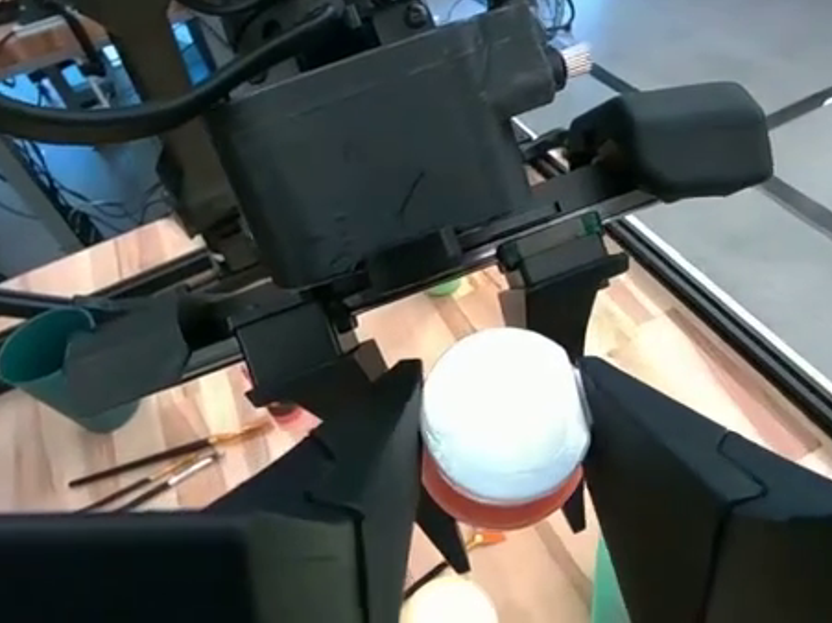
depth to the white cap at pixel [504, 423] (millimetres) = 92
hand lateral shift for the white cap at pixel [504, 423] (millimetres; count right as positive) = -3
